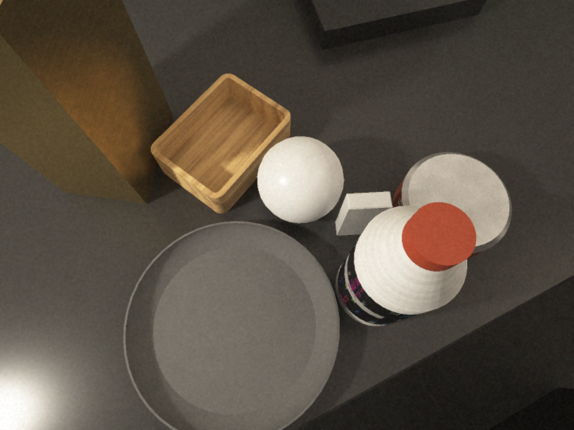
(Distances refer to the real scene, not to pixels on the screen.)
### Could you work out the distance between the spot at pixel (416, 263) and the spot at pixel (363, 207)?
8.9 centimeters

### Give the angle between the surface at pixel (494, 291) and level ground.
0 degrees

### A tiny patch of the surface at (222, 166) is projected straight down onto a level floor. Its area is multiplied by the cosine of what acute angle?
0 degrees

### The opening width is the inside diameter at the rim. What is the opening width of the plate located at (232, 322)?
15.1 centimeters

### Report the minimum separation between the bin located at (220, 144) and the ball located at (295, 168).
0.6 centimeters

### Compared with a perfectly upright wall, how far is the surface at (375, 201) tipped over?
90 degrees

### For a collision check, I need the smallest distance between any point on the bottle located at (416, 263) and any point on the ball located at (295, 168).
3.3 centimeters

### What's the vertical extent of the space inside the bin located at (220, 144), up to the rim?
2.9 centimeters

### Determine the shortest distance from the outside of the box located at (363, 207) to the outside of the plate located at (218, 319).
3.1 centimeters

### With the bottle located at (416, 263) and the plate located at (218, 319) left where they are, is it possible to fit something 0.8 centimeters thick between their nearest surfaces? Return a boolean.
false

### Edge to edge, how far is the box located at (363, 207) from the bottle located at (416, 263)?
1.3 centimeters

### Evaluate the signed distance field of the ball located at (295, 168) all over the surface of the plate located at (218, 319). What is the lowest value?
0.9 centimeters

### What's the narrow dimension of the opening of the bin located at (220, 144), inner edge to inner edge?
6.4 centimeters

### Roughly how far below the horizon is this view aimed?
70 degrees

